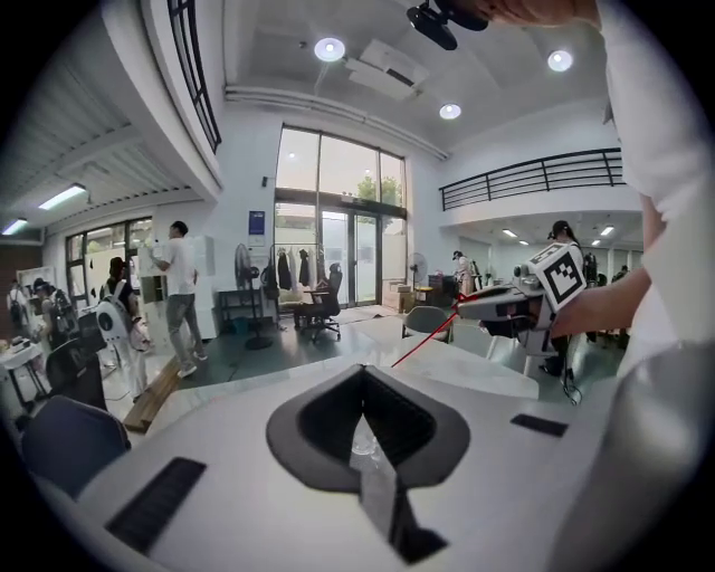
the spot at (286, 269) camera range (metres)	2.82
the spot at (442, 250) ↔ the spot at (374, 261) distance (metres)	2.28
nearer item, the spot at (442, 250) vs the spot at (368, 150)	spot at (368, 150)
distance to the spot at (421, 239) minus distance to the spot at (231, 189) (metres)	2.08
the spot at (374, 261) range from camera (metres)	4.19
